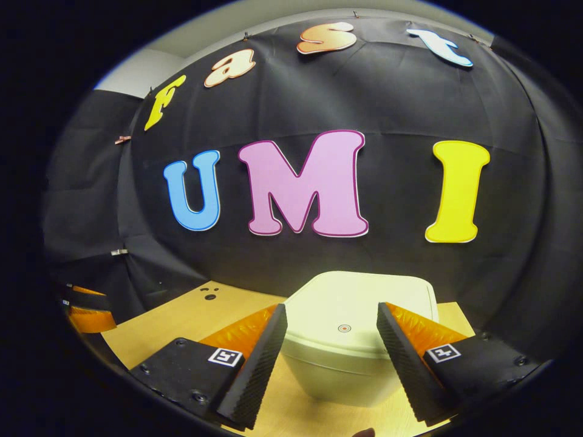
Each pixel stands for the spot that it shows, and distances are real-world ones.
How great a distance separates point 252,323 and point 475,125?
1.985 ft

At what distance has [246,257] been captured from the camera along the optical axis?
2.154 feet

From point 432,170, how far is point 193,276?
3.455ft

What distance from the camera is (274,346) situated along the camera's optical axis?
0.096 meters

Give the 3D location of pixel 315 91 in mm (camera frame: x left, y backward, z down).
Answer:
(-43, -413, -385)

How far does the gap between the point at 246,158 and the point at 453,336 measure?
0.592 m

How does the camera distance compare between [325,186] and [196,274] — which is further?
[196,274]

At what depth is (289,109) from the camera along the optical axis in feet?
1.482

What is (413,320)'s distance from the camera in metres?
0.092

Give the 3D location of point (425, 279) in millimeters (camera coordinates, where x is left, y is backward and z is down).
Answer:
(-382, -442, 204)

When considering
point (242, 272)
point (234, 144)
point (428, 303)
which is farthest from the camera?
point (242, 272)

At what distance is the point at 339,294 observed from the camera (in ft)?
0.824

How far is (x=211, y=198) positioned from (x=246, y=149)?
0.713 feet

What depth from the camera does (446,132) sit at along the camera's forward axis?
308mm

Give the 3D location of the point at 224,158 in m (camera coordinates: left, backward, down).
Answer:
(0.220, -0.569, -0.215)

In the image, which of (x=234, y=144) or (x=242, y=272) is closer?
(x=234, y=144)

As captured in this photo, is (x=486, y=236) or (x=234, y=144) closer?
(x=486, y=236)

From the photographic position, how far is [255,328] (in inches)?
4.16

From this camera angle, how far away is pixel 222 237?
0.666 meters

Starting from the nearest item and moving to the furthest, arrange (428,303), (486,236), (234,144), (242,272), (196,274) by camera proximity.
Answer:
(428,303)
(486,236)
(234,144)
(242,272)
(196,274)

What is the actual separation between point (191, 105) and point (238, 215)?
1.765ft

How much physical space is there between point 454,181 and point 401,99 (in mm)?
264

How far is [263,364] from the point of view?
0.073 metres
